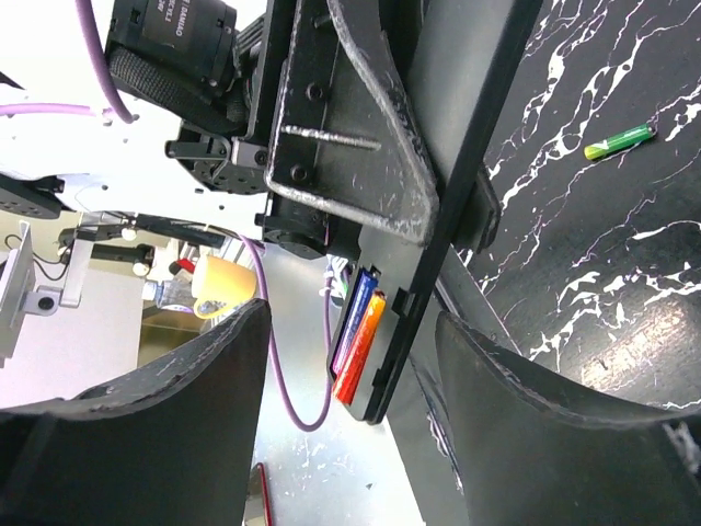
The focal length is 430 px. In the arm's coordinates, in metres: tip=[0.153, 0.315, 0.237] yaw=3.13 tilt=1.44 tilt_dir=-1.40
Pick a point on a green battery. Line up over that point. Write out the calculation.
Green battery: at (620, 140)
Going straight down, the gripper lands at: (356, 325)
Gap right in the picture ≈ 0.042 m
Gap up in the picture ≈ 0.164 m
Picture right, in the arm's axes = (cos(yaw), sin(yaw)) = (cos(3.13), sin(3.13)) = (-1.000, 0.012)
Picture up, in the arm's axes = (-sin(yaw), cos(yaw)) = (-0.012, -1.000)
Move = gap right × picture right + gap up × picture up = 0.042 × (-1.000, 0.012) + 0.164 × (-0.012, -1.000) = (-0.044, -0.163) m
New position = tip + move = (0.153, 0.315) + (-0.044, -0.163) = (0.109, 0.152) m
Length of the move = √((-0.044)² + (-0.163)²) = 0.169 m
Lined up to begin with (within 0.02 m)? 0.169 ≥ 0.02, so no
